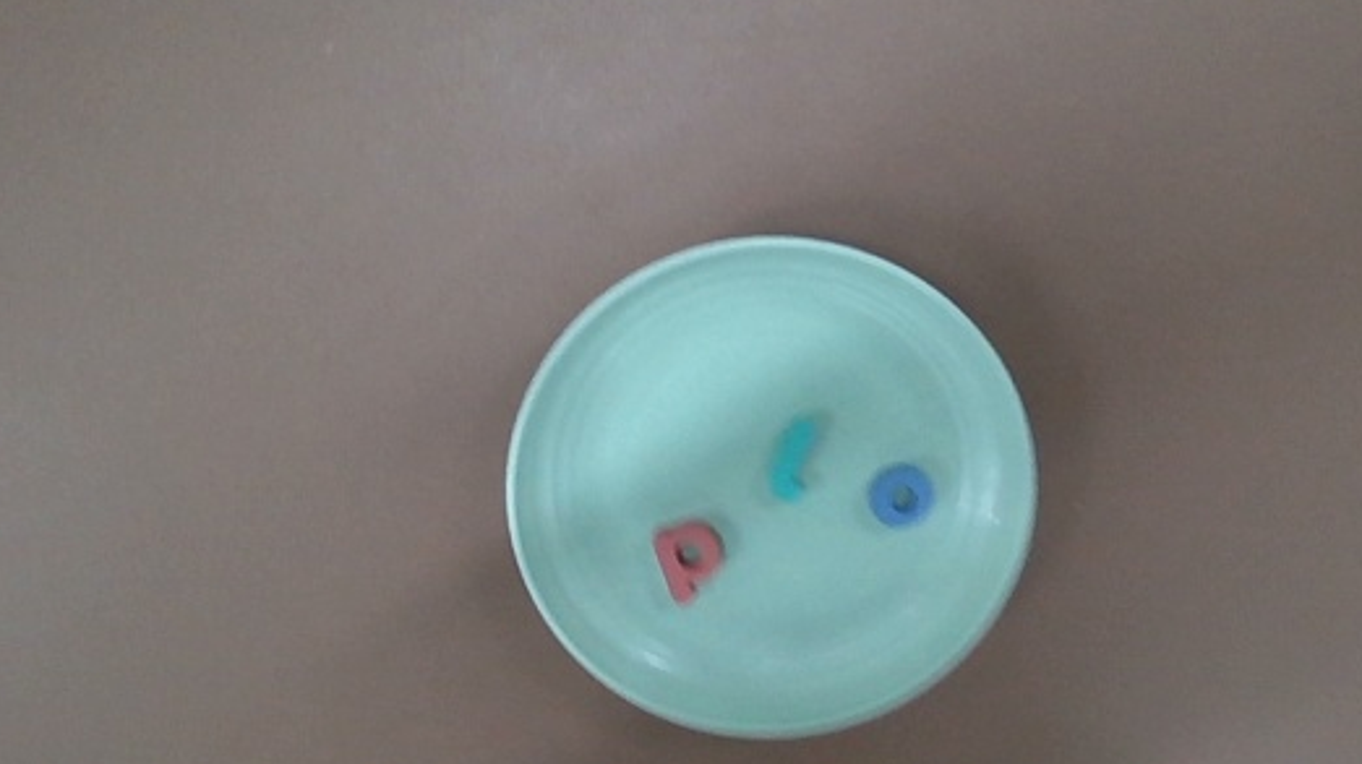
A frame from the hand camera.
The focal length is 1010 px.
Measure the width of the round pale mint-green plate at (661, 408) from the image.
195mm
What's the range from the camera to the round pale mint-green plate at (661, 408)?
385mm
